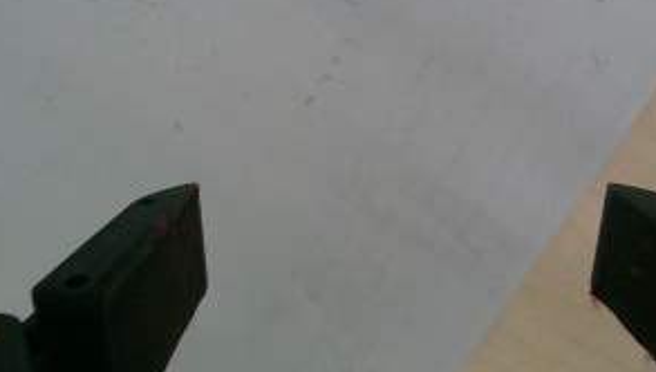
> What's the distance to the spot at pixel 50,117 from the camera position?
about 0.222 m
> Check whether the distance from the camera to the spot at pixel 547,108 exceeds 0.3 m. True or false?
false
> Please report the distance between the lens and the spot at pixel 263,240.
about 0.212 m
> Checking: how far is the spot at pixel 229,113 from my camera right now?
about 0.214 m
